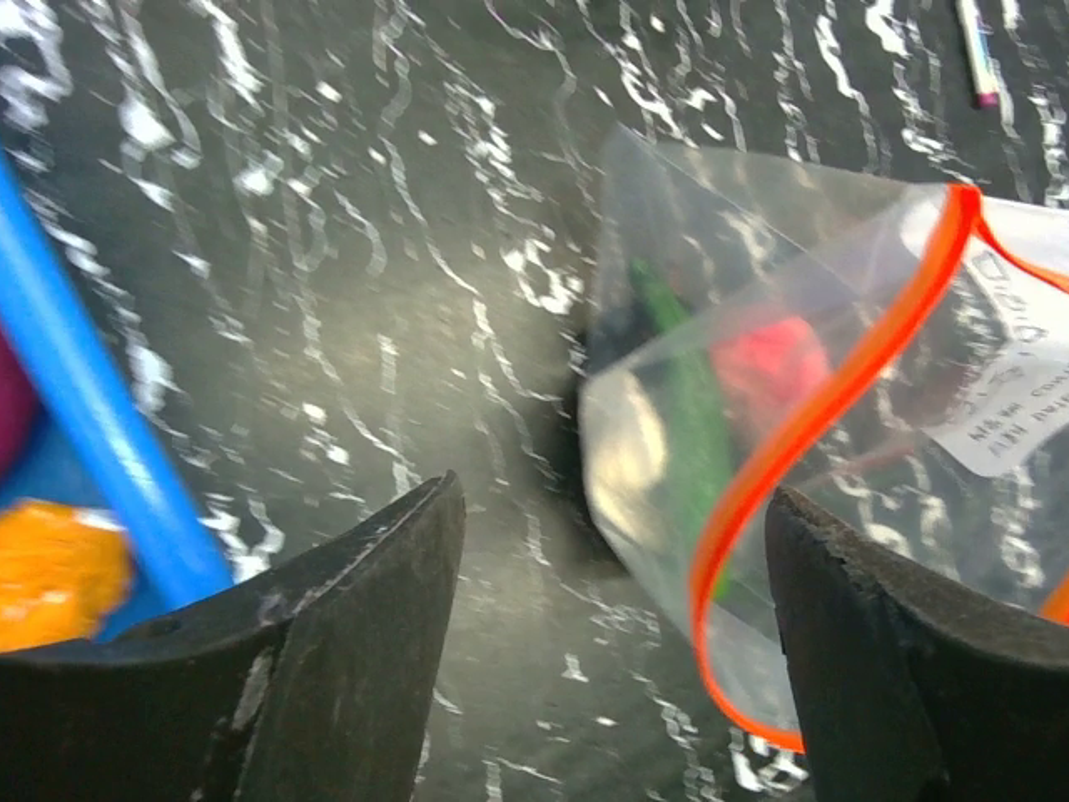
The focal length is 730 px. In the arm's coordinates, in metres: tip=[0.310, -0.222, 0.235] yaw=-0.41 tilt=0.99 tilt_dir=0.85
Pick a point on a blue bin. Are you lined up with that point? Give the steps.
Blue bin: pixel (94, 463)
Spot straight below the gripper: (425, 467)
Offset right in the image ≈ -0.111 m
Offset up in the image ≈ 0.006 m
Image right, in the arm's axes = (cos(yaw), sin(yaw)) = (cos(-0.41), sin(-0.41)) = (0.917, -0.399)
Image up, in the arm's axes = (-sin(yaw), cos(yaw)) = (0.399, 0.917)
Move = offset right * image right + offset up * image up = -0.111 * (0.917, -0.399) + 0.006 * (0.399, 0.917) = (-0.099, 0.050) m
Goal = tip + move = (0.310, -0.222) + (-0.099, 0.050) = (0.211, -0.172) m
Length of the move = sqrt((-0.099)^2 + 0.050^2) = 0.111 m
Lined up (within 0.02 m)? 0.111 >= 0.02, so no
